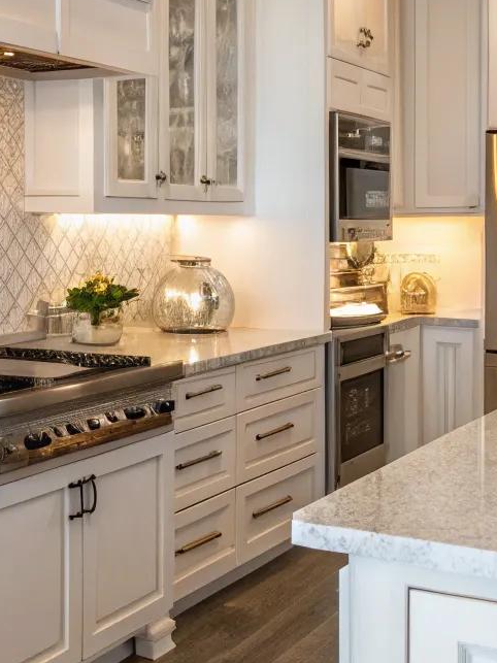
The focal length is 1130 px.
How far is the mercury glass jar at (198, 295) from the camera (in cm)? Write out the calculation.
Endpoints: (151, 301), (234, 301)
Actual span ≈ 32.5 cm
Span in pixels = 234 − 151 = 83 px
Depth = focal length × actual span ÷ span in pixels = 1130 × 32.5 ÷ 83 = 442.5 cm
